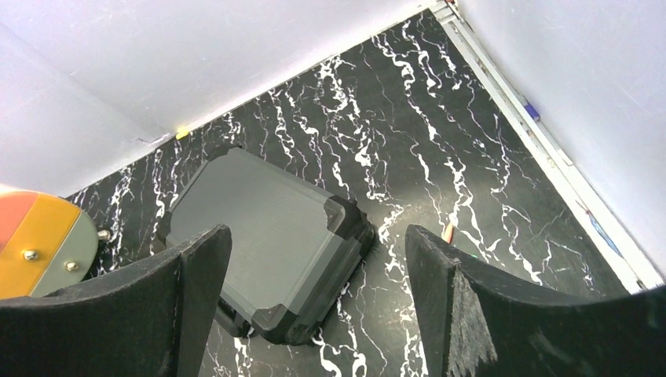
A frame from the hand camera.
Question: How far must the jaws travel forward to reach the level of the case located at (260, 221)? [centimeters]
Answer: About 21.2 centimeters, forward only.

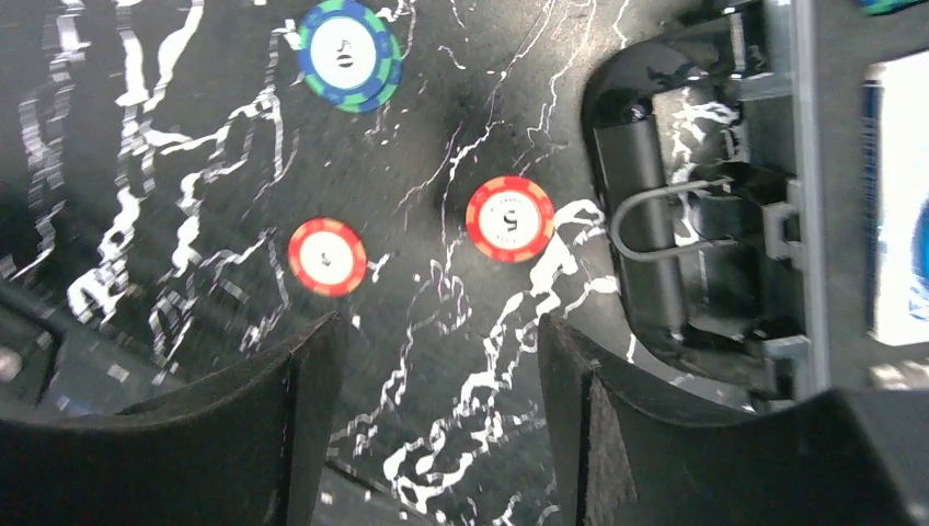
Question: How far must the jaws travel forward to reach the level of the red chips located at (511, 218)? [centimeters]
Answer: About 7.2 centimeters, forward only.

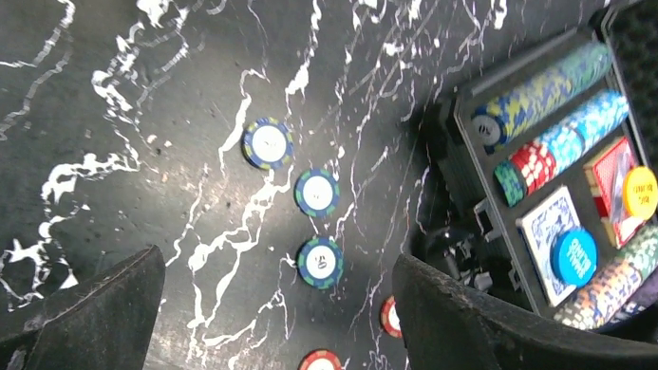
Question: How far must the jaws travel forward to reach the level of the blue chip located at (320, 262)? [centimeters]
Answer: About 10.2 centimeters, forward only.

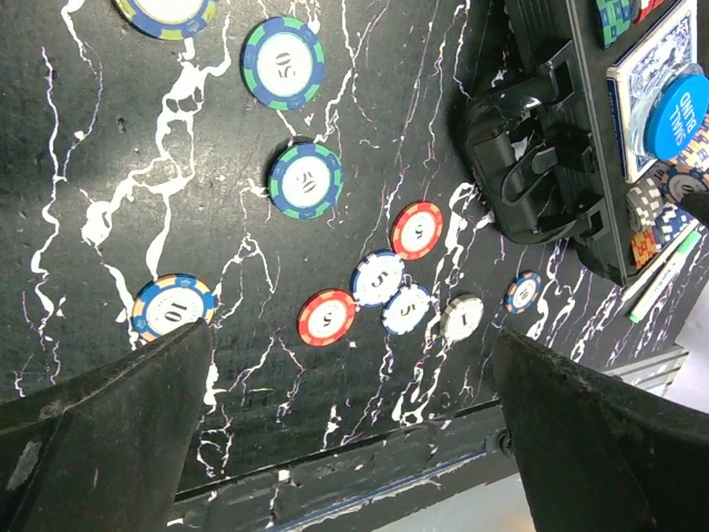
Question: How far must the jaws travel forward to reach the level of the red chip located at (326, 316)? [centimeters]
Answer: About 8.8 centimeters, forward only.

